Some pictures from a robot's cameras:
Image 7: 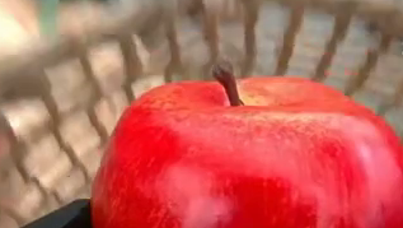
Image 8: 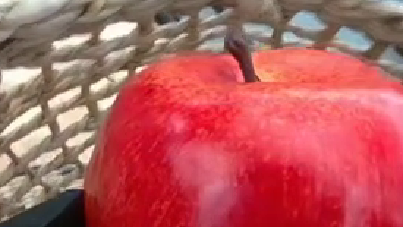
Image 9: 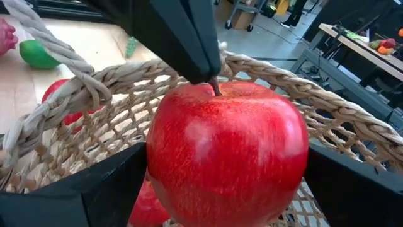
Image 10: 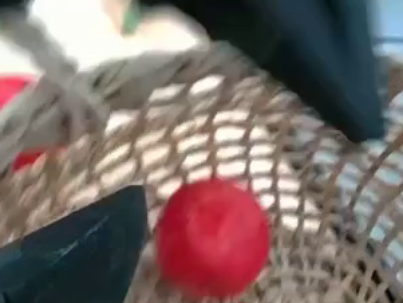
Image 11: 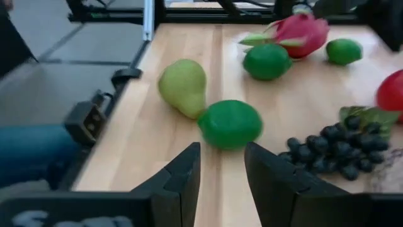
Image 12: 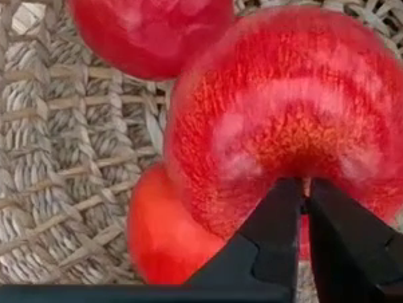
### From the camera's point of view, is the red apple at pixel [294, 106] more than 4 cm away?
Yes.

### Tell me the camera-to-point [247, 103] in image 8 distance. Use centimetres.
8.3 cm.

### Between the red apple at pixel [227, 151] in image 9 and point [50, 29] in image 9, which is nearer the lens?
The red apple at pixel [227, 151] in image 9.

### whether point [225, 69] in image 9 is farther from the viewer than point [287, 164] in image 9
Yes.

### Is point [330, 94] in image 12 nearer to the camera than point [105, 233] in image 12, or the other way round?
Point [330, 94] in image 12.

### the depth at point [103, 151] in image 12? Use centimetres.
27.0 cm.

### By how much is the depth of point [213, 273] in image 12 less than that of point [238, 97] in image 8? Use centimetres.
2.2 cm.

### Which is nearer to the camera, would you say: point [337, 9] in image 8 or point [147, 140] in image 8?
Point [147, 140] in image 8.

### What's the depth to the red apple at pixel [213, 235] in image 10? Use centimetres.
27.1 cm.

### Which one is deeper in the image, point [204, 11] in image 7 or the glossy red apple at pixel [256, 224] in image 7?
Point [204, 11] in image 7.

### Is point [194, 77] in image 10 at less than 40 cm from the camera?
Yes.

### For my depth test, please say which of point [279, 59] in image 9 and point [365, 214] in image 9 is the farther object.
Point [279, 59] in image 9.

